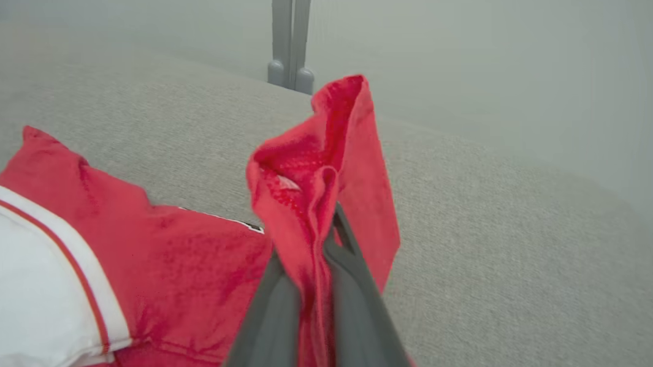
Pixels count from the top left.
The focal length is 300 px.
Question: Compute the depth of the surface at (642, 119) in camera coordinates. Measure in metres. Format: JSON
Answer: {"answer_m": 0.563}

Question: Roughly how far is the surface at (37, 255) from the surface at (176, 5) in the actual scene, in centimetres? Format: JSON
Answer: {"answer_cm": 66.8}

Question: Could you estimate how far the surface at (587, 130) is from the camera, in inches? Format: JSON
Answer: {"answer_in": 23.9}

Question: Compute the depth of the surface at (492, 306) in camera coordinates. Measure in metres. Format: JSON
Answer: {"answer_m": 0.235}

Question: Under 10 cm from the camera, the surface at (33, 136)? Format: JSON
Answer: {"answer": false}

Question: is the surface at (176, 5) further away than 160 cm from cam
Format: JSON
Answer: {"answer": false}

